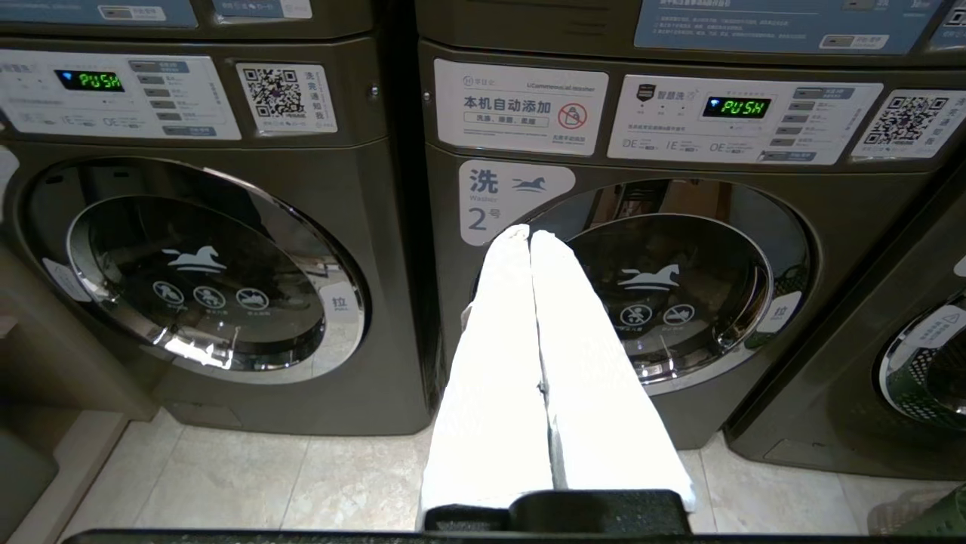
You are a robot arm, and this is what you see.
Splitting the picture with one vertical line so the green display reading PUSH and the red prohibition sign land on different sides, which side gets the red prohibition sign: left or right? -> right
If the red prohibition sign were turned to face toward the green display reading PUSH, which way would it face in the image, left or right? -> left
